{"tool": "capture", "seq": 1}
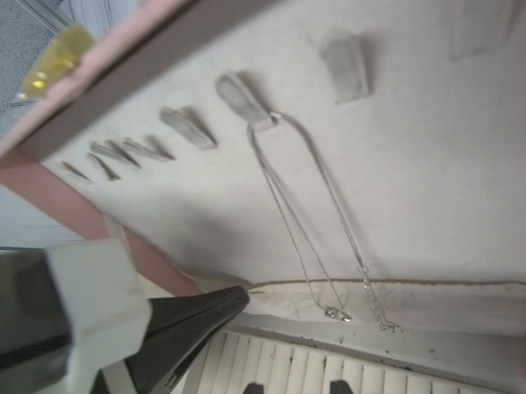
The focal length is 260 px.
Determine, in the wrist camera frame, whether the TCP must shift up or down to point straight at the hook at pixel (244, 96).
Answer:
Up, toward the hook at pixel (244, 96).
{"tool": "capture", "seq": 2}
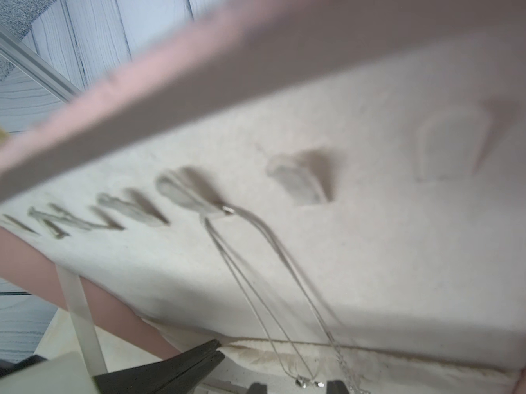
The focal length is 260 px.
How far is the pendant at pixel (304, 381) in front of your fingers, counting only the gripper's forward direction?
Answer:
39 mm.
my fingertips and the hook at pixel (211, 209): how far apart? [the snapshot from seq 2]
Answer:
I estimate 66 mm.
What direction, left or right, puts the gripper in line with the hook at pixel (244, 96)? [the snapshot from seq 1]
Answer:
Left, that's it.
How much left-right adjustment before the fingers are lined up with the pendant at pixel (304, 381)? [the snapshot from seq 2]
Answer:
About 5 mm to the right, I think.
